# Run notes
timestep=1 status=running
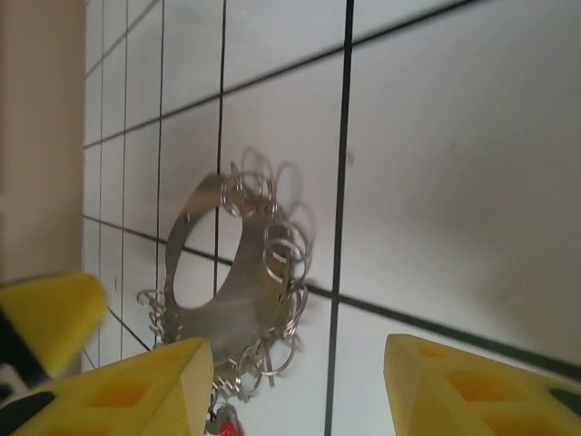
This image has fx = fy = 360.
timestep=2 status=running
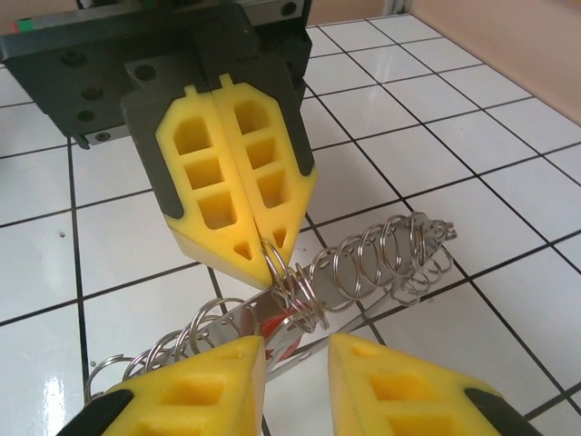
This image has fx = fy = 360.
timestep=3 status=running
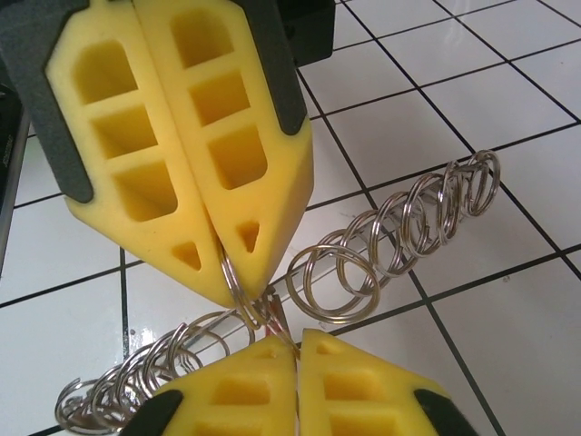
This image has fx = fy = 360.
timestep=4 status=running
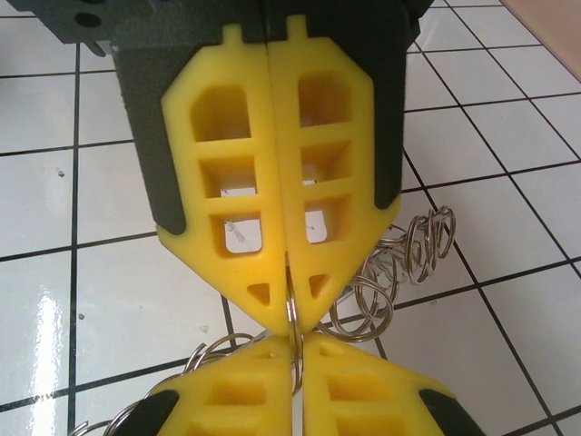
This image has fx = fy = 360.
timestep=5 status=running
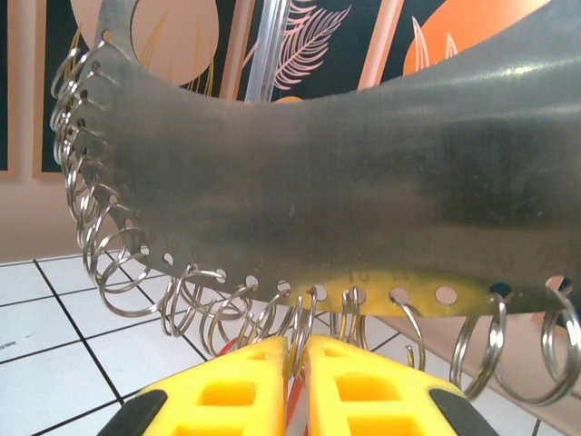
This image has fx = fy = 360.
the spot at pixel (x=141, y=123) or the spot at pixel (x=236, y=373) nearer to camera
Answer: the spot at pixel (x=236, y=373)
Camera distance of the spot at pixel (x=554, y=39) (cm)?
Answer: 6.3 centimeters
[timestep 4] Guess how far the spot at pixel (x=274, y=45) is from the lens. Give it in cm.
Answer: 6.3 centimeters
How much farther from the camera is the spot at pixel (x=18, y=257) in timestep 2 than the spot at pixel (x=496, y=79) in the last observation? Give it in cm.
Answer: 22.8 centimeters
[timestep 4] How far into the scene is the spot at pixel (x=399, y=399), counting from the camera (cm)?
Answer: 6.0 centimeters
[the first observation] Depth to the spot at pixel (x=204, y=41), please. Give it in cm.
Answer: 23.4 centimeters
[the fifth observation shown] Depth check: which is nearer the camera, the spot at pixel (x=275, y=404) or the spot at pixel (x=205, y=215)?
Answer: the spot at pixel (x=275, y=404)
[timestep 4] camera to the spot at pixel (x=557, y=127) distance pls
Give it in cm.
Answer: 41.2 centimeters
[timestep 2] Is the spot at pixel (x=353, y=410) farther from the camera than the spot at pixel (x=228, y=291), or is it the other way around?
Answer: the spot at pixel (x=228, y=291)
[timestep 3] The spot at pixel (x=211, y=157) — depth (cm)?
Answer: 7.1 centimeters
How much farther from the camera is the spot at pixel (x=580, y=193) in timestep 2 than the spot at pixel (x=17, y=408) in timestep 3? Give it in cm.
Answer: 15.5 centimeters
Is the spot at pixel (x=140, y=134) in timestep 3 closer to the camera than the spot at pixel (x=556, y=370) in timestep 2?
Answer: yes
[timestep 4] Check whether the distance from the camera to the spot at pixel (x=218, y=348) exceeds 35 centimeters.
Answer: no
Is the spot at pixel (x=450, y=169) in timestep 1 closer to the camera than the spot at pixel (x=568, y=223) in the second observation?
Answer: yes
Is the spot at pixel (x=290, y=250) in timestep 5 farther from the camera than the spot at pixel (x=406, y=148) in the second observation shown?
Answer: no
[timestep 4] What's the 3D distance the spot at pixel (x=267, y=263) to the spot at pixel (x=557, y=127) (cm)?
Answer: 47.6 centimeters
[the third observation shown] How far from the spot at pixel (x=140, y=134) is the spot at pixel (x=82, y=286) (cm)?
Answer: 24.3 centimeters
